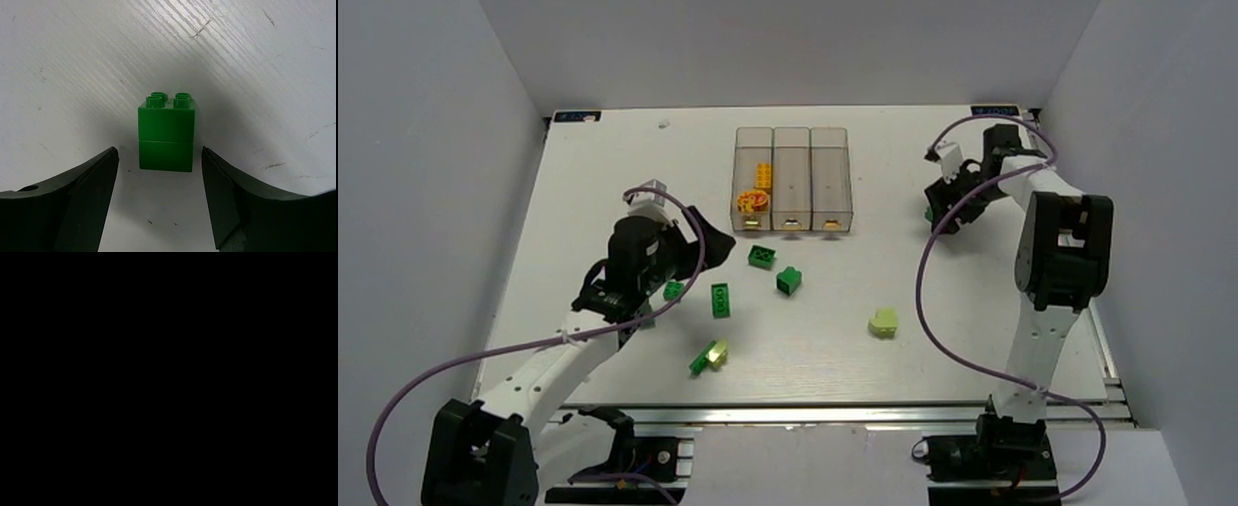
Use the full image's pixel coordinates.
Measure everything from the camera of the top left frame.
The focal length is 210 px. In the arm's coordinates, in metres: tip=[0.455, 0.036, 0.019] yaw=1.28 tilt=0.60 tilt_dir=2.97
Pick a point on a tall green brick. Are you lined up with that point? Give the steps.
Tall green brick: pixel (168, 132)
Going straight down, the gripper lands at: (159, 151)
Gap right in the picture ≈ 0.009 m
Gap up in the picture ≈ 0.023 m
Picture right, in the arm's axes = (cos(yaw), sin(yaw)) = (cos(1.28), sin(1.28)) = (0.287, 0.958)
Picture up, in the arm's axes = (-sin(yaw), cos(yaw)) = (-0.958, 0.287)
Move = gap right · picture right + gap up · picture up = 0.009 · (0.287, 0.958) + 0.023 · (-0.958, 0.287) = (-0.019, 0.015) m
New position = tip + move = (0.455, 0.036) + (-0.019, 0.015) = (0.436, 0.051) m
Distance to move = √((-0.019)² + 0.015²) = 0.024 m
Lined up (within 0.02 m)? 0.024 ≥ 0.02, so no
